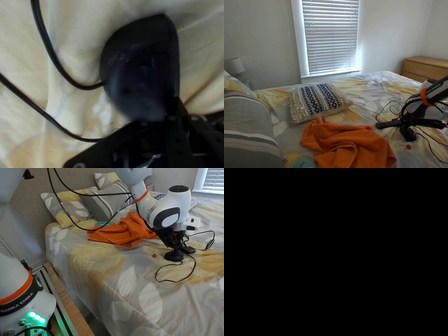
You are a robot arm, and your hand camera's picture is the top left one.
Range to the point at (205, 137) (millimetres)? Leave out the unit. 93
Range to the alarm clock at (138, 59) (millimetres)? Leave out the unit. 142
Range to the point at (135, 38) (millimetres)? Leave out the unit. 142
